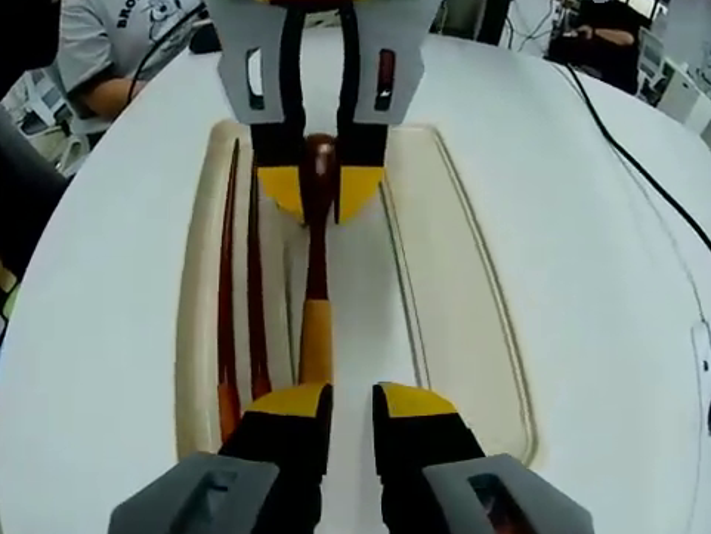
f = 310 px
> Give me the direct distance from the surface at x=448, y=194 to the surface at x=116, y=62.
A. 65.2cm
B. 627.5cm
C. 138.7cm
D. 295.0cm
A
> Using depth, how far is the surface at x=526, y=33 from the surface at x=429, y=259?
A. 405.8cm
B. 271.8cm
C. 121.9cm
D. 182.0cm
D
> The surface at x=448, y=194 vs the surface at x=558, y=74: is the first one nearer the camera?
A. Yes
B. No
A
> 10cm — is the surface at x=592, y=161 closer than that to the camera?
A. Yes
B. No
B
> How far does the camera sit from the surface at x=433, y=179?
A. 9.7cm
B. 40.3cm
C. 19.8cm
C
